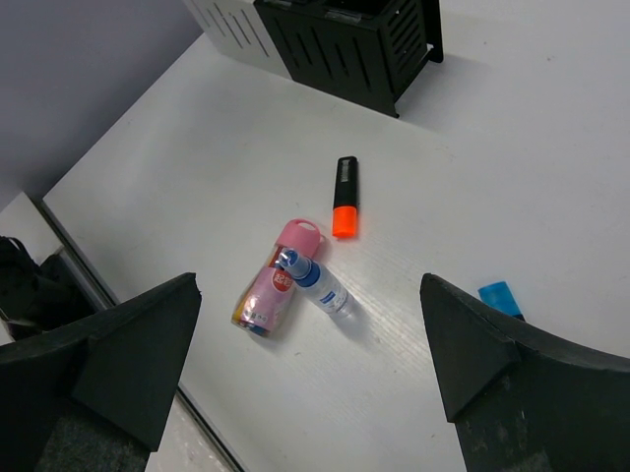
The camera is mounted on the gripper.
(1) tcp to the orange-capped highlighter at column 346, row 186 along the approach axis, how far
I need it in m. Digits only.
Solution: 0.245
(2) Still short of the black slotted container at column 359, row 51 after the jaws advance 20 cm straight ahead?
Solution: Yes
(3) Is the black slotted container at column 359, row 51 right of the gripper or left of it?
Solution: right
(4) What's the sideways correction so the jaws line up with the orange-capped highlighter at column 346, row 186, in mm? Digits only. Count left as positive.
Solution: -31
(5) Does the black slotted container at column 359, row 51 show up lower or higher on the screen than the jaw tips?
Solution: Higher
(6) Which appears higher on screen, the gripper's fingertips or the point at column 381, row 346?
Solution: The gripper's fingertips
